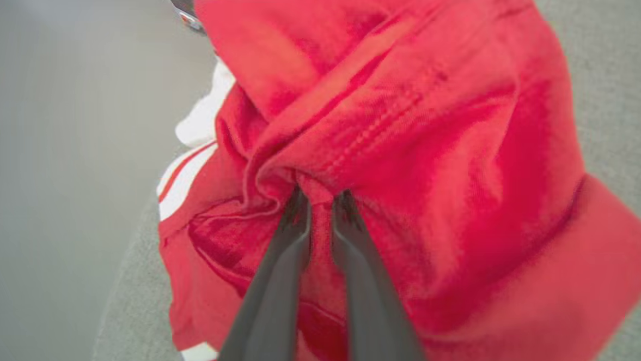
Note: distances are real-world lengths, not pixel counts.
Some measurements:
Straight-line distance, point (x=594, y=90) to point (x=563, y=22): 4.4cm.
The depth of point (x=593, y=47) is 13.9cm.
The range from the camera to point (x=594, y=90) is 13.3cm.
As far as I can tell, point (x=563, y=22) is 14.5cm from the camera.
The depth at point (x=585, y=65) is 13.7cm.
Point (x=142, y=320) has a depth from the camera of 15.6cm.
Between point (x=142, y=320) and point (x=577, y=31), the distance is 30.2cm.
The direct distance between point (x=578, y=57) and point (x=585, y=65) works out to 0.6cm.
